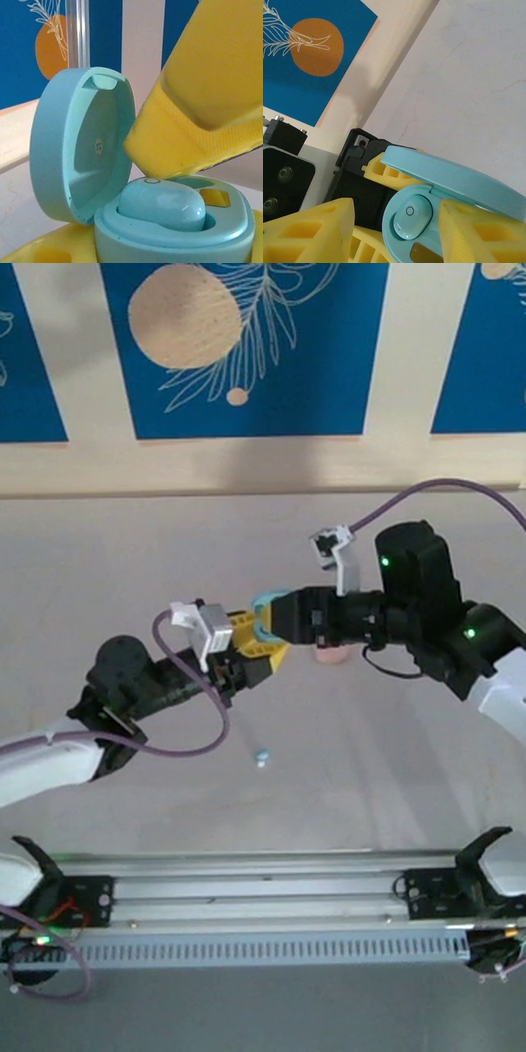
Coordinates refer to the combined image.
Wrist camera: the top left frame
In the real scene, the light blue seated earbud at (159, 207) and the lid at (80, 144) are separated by 3 centimeters, point to point.
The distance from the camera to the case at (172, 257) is 6 centimeters.
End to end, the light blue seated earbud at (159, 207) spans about 2 centimeters.
